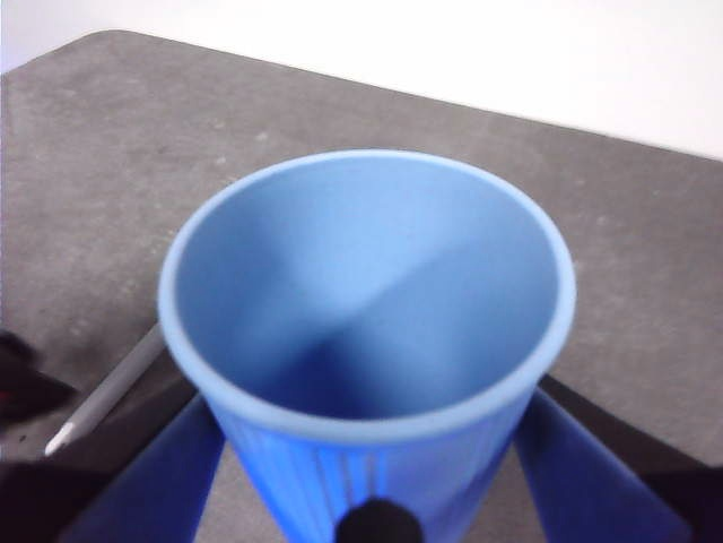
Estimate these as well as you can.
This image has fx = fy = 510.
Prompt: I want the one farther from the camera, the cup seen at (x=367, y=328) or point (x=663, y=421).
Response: point (x=663, y=421)

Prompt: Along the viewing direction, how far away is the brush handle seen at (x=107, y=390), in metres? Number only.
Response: 0.383

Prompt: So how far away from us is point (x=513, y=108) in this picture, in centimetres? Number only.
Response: 71.5

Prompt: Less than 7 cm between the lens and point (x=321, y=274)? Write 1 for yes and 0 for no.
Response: 0

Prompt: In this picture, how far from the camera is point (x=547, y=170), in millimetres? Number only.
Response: 631

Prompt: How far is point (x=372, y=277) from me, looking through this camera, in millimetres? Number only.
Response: 137

